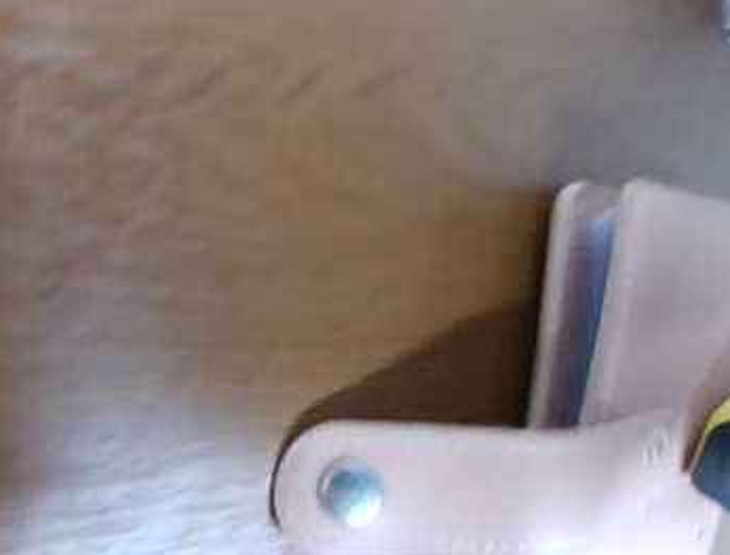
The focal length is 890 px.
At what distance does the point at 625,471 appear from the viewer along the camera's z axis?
0.15 meters

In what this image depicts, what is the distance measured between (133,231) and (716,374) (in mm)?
125

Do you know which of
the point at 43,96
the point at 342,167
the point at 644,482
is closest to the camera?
the point at 43,96

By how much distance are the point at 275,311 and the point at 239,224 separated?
0.01m

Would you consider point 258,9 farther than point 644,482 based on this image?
No

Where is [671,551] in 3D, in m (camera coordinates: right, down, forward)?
(0.071, 0.060, 0.183)

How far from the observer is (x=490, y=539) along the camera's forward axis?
0.14 m

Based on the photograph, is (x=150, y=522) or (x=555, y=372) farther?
(x=555, y=372)

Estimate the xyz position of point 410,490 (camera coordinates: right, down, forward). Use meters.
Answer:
(0.008, 0.034, 0.140)

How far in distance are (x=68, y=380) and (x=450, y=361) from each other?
6.7 centimetres

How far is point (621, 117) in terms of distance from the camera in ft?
0.58

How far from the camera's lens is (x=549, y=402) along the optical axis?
6.36 inches

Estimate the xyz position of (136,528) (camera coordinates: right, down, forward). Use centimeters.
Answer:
(-3.2, 3.6, 12.0)

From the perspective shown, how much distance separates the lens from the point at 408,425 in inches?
5.59

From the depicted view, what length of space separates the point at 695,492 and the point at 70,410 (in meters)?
0.14

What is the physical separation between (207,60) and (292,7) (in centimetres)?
1.7

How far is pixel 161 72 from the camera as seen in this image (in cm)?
11.6

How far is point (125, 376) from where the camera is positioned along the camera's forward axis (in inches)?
4.62

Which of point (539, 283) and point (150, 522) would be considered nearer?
point (150, 522)

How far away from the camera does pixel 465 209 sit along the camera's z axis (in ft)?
0.50

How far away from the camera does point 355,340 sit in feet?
0.46

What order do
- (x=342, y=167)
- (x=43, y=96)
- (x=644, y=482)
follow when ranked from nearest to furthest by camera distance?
(x=43, y=96)
(x=342, y=167)
(x=644, y=482)

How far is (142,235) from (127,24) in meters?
0.03
